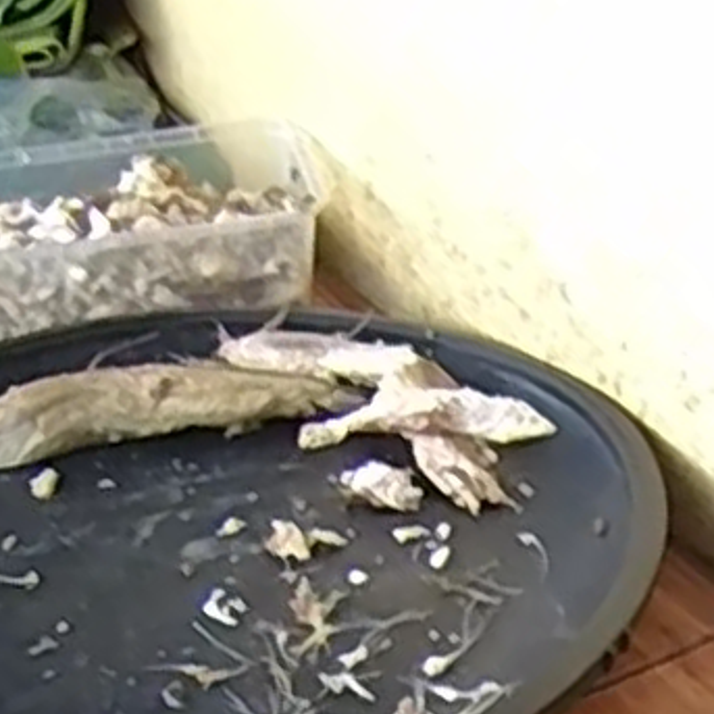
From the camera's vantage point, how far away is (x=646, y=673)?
48.4 centimetres

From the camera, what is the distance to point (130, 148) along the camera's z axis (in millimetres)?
826

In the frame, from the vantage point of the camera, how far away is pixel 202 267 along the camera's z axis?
0.720m

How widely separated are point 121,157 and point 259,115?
9.0 cm

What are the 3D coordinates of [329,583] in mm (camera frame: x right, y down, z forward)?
(-10, 88, 507)

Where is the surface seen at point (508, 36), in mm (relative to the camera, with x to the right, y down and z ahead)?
(66, -138, 599)

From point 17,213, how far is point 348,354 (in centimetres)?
25.8

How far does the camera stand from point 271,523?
55.1 centimetres

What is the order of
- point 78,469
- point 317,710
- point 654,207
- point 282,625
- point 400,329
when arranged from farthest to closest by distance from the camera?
point 400,329
point 78,469
point 654,207
point 282,625
point 317,710

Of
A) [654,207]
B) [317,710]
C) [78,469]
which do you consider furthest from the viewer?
[78,469]

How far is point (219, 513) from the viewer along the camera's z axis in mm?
565

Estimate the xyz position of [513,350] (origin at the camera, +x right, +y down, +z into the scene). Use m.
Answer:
(0.075, -0.002, 0.641)

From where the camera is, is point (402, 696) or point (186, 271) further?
point (186, 271)

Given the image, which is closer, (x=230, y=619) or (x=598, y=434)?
(x=230, y=619)

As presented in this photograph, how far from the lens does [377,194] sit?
0.744m

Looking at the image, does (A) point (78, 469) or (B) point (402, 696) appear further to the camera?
(A) point (78, 469)

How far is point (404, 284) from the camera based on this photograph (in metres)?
0.739

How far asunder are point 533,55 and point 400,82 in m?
0.130

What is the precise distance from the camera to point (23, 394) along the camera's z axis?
601 mm

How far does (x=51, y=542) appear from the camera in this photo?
54.9 centimetres

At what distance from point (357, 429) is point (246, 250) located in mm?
197

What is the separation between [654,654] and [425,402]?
0.148 m

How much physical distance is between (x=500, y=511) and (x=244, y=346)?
183mm
